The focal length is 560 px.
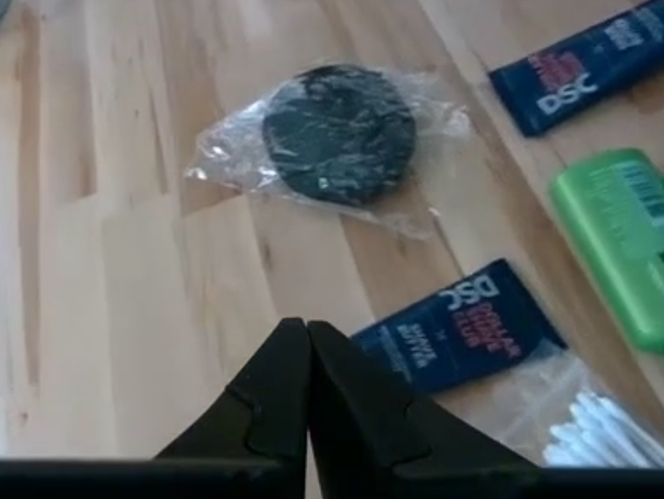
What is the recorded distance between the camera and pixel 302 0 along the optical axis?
1.217ft

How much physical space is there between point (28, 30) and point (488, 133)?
38.5 cm

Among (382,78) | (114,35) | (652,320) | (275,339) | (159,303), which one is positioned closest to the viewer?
(275,339)

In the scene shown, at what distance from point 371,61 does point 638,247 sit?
17.8cm

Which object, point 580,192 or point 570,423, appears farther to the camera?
point 580,192

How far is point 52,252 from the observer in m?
0.320

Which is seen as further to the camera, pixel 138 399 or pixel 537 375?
pixel 138 399

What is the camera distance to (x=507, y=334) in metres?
0.233

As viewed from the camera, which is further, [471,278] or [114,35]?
[114,35]

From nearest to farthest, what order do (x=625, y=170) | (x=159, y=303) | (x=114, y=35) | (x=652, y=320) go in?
(x=652, y=320) → (x=625, y=170) → (x=159, y=303) → (x=114, y=35)

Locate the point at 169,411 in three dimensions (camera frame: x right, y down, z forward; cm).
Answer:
(-7.7, 7.7, 25.6)

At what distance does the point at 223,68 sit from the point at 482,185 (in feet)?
0.609

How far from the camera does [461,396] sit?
0.758 feet

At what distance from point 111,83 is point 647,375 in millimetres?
355

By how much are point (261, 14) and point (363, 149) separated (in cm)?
15.0

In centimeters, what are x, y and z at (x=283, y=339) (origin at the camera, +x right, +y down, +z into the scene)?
(-0.8, 1.5, 9.5)

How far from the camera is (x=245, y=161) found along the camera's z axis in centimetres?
31.6

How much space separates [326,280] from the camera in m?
0.271

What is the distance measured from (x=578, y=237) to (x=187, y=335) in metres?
0.181

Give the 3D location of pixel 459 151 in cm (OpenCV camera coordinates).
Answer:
(6.2, -4.9, 28.9)

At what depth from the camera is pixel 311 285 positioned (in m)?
0.271

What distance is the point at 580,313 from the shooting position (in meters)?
0.239

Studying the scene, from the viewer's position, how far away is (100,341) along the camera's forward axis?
0.283 meters
